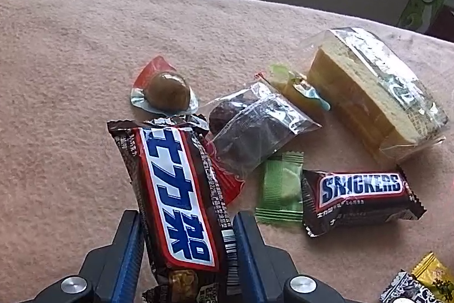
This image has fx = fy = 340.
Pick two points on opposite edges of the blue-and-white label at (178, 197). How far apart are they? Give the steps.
Physical span ≈ 1.5 cm
Endpoints: (155, 204), (198, 193)
Apparent span = √((198 - 155)² + (204 - 193)²) = 44 px
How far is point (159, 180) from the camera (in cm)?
11.1
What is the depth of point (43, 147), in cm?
17.3
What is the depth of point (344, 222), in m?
0.163
